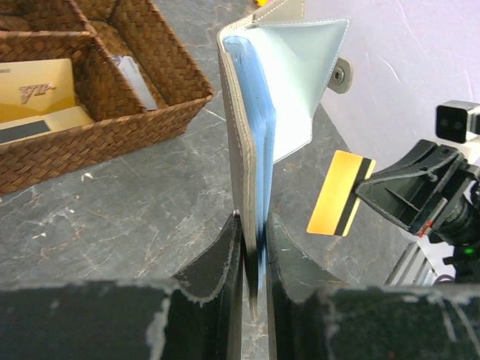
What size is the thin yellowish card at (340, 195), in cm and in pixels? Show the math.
True size ≈ 8.3 cm
Endpoints: (326, 234), (356, 155)
Size in the image = √((356 - 326)² + (234 - 155)²) = 85 px
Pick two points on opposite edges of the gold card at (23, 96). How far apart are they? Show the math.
True size ≈ 4.8 cm
Endpoints: (17, 62), (27, 117)
Size in the image = √((27 - 17)² + (117 - 62)²) = 56 px
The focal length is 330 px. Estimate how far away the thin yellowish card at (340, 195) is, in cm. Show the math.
Depth = focal length · true size / size in the image = 330 · 8.3 / 85 = 32.2 cm
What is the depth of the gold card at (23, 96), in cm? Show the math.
Depth = focal length · true size / size in the image = 330 · 4.8 / 56 = 28.3 cm
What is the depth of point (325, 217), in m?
0.318
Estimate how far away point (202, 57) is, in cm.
54.8
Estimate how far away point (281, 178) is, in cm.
53.0
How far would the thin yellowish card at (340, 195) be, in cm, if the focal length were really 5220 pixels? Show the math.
Depth = focal length · true size / size in the image = 5220 · 8.3 / 85 = 509.7 cm
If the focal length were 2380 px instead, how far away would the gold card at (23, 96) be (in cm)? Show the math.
Depth = focal length · true size / size in the image = 2380 · 4.8 / 56 = 204.0 cm
